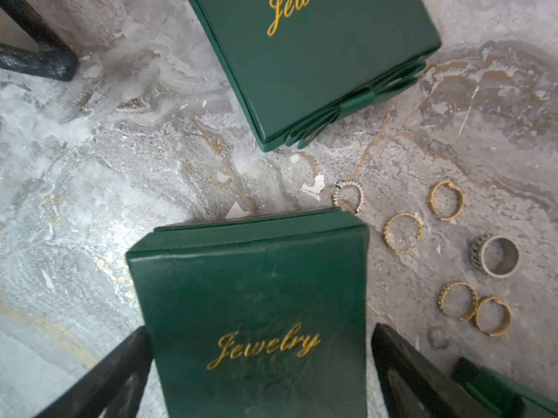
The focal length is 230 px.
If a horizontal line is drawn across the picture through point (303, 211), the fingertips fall below it.
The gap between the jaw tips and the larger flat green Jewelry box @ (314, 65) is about 11 cm.
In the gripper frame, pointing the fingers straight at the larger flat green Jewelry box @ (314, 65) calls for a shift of 2 cm to the right and 9 cm up.
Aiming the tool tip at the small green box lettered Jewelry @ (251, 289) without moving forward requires 1 cm to the left and 3 cm up.
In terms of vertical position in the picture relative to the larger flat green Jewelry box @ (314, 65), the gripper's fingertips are further down.
